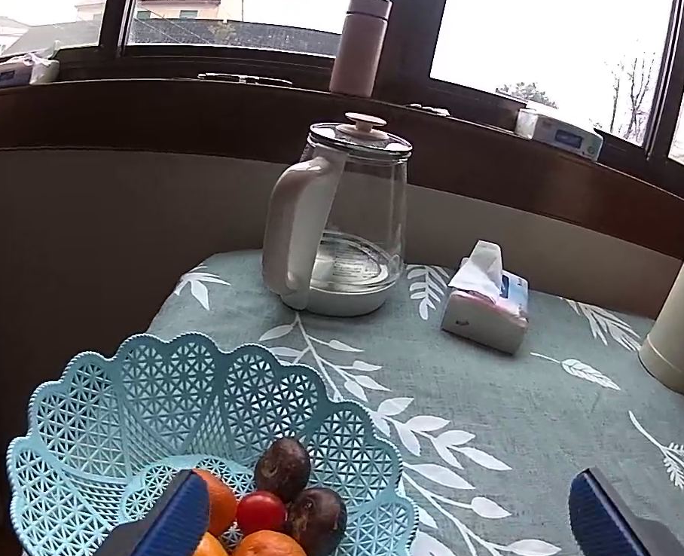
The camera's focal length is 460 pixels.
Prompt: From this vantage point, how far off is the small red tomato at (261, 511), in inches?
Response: 8.7 in.

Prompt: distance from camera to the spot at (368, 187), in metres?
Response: 0.468 m.

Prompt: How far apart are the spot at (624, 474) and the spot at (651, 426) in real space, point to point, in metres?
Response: 0.101 m.

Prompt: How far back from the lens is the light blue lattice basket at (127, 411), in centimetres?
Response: 26.1 cm.

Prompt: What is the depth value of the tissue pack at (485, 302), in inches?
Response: 19.0 in.

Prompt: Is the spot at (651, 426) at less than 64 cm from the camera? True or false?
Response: True.

